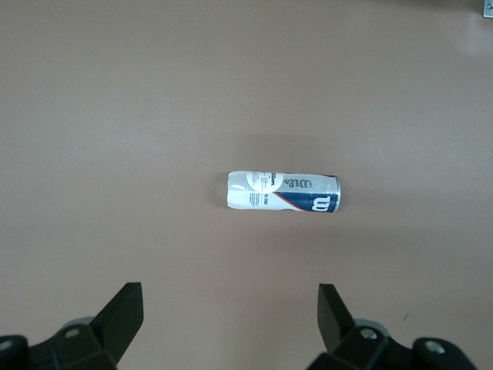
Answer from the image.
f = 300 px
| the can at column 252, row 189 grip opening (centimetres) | 7.0 |
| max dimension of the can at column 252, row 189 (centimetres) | 21.1 |
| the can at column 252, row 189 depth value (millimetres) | 556 |
